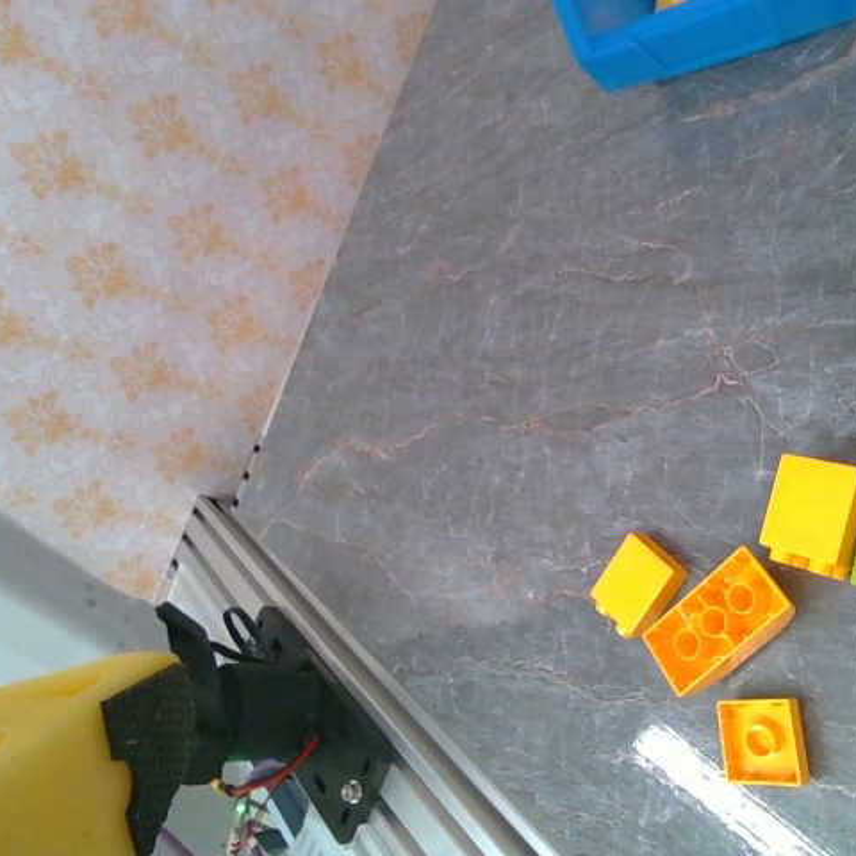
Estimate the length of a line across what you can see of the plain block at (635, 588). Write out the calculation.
Real size: about 4.2 cm
Edge pixels: (614, 621), (662, 549)
Size in pixels = sqrt((662 - 614)^2 + (621 - 549)^2) = 87 px
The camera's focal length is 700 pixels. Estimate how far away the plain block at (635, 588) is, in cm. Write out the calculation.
Depth = focal length * real size / size in pixels = 700 * 4.2 / 87 = 33.8 cm
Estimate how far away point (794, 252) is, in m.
0.339
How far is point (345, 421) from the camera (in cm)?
57.4
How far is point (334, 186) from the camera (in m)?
0.728
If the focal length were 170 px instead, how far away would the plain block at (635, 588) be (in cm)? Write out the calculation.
Depth = focal length * real size / size in pixels = 170 * 4.2 / 87 = 8.2 cm
